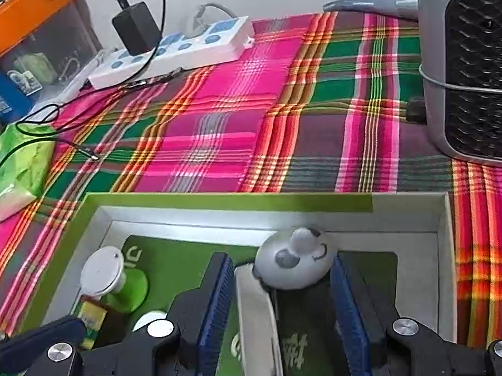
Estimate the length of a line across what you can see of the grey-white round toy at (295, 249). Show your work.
True span: about 3.0 cm
Edge pixels: (295, 228), (295, 289)
Span in pixels = 289 - 228 = 61 px
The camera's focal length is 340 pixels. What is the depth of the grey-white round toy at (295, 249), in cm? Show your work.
Depth = focal length * true span / span in pixels = 340 * 3.0 / 61 = 16.7 cm
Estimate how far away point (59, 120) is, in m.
0.441
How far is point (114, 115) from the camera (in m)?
0.379
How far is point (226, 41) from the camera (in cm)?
35.7
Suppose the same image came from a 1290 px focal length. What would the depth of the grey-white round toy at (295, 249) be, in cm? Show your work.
Depth = focal length * true span / span in pixels = 1290 * 3.0 / 61 = 63.4 cm
